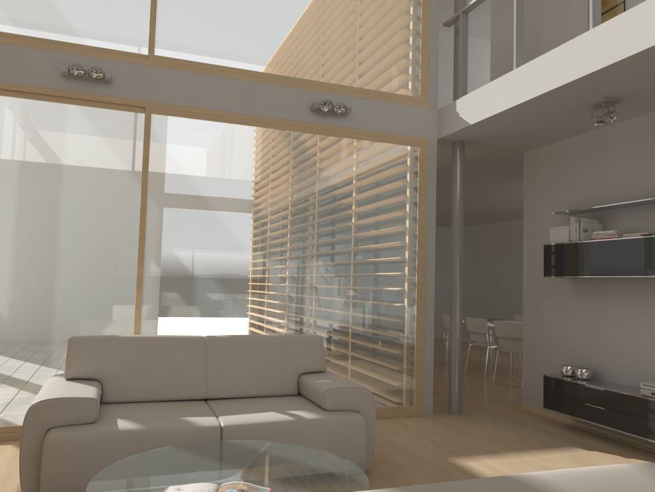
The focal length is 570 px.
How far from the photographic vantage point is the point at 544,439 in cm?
471

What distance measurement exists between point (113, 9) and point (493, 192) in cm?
598

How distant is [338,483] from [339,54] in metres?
4.04

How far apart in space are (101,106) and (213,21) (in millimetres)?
1227

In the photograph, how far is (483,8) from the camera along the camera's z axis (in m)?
8.48

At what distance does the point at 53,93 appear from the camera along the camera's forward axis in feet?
14.6

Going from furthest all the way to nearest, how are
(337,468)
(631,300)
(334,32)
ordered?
(334,32) > (631,300) > (337,468)

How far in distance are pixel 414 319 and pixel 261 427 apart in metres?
2.50

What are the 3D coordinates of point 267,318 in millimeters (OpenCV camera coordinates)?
(-523, 630, 4964)

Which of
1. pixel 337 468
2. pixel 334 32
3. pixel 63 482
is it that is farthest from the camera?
pixel 334 32

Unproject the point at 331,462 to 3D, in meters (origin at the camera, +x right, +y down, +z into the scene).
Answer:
(0.02, 1.05, 2.75)

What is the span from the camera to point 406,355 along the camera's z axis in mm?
5419

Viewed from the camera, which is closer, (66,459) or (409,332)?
(66,459)

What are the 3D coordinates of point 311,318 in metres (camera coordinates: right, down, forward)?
(-0.15, 0.65, 5.10)

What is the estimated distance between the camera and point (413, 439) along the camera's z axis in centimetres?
457

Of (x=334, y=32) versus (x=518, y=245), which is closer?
(x=334, y=32)

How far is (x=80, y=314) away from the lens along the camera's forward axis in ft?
14.7

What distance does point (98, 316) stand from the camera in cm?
451

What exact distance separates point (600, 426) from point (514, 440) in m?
0.91

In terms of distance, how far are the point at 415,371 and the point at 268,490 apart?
3312 mm

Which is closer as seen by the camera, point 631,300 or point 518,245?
point 631,300

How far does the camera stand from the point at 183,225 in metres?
4.76

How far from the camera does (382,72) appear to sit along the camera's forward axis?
5.49 meters
